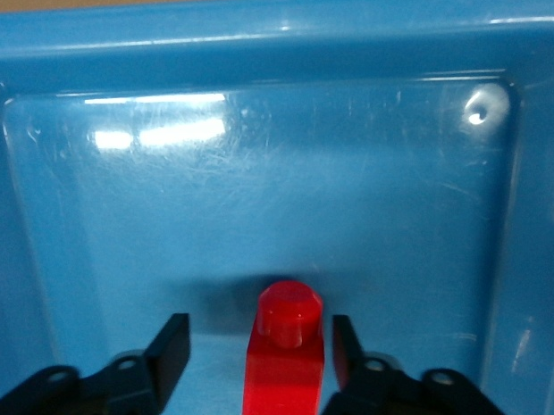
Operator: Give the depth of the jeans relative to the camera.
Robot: I'd need a view that shows the jeans, and this one doesn't.
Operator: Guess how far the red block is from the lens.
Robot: From where the picture was taken, the red block is about 5.2 inches away.
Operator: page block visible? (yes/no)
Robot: no
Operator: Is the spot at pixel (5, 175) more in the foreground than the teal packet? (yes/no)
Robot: This photo doesn't show any teal packet.
